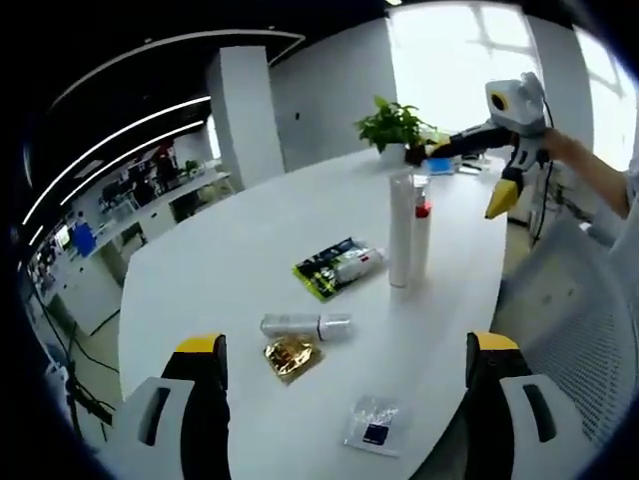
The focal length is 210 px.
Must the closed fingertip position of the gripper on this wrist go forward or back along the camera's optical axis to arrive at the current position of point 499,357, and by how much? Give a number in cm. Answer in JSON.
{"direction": "back", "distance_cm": 5.6}

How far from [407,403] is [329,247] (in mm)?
329

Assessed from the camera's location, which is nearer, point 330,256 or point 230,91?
point 330,256

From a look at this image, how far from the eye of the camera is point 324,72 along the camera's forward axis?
215.1 centimetres

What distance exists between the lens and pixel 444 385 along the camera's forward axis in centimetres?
17.9

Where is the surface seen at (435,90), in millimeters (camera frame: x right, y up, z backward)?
(1021, 1667, -1641)

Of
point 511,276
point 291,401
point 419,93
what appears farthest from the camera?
point 419,93

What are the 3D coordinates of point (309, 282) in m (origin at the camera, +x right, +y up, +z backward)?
(-0.055, -0.063, -0.362)

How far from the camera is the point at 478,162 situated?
40.15 inches

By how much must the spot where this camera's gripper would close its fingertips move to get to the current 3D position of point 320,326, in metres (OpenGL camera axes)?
(-0.022, -0.050, -0.127)

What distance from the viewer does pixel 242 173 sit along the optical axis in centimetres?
238.9

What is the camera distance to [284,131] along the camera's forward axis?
3013mm

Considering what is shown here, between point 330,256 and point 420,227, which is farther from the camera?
point 330,256

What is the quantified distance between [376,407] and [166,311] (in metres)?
0.438

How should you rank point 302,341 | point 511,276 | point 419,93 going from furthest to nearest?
point 419,93 → point 511,276 → point 302,341

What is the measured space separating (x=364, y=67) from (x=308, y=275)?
8.862ft

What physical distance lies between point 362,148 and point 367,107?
22.08 inches

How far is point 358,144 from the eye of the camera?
8.306ft

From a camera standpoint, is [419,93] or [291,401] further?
[419,93]

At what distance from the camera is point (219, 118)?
6.784ft

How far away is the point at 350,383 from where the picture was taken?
8.08 inches

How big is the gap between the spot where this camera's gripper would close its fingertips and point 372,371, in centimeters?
13.8

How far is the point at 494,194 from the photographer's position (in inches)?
6.62

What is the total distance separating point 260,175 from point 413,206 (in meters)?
2.811

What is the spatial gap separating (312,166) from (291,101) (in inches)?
88.74

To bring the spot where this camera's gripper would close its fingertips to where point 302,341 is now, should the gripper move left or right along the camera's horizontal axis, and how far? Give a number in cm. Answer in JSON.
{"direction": "left", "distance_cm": 4.8}

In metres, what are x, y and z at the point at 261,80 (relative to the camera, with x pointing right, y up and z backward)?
(-1.053, 2.190, -2.012)
